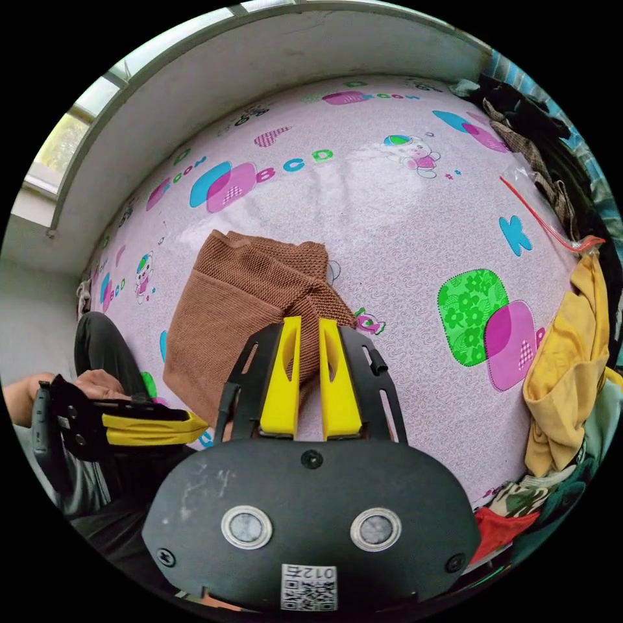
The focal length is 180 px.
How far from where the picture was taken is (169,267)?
0.313m

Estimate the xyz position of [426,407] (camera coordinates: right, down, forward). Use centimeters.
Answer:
(14.4, 11.2, 18.6)

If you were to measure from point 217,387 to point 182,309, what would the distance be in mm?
126

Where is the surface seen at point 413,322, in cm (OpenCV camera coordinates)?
(12.2, 0.4, 20.0)

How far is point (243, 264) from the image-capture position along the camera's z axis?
0.236 metres

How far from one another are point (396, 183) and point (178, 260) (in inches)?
16.87

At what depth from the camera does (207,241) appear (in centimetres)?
23.8

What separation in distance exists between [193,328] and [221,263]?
0.101 m

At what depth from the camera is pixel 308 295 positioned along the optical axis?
19.9cm

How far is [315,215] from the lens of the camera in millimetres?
242

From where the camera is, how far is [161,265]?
32.3 centimetres

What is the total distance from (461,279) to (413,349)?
0.381 ft

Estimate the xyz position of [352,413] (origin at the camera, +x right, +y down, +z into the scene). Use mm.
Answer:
(15, 37, 64)

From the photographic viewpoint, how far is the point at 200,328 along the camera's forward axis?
222 millimetres

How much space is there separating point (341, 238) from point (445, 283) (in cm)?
15.0

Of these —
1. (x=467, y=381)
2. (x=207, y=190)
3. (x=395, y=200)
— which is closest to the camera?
(x=467, y=381)

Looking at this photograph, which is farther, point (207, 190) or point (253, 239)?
point (207, 190)

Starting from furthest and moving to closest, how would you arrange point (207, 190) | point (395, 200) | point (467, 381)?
point (207, 190) → point (395, 200) → point (467, 381)

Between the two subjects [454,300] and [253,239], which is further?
[253,239]

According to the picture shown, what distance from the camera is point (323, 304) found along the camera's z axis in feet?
0.639

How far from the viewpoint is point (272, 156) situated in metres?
0.279

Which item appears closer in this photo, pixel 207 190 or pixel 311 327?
pixel 311 327

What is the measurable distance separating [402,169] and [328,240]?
0.189m
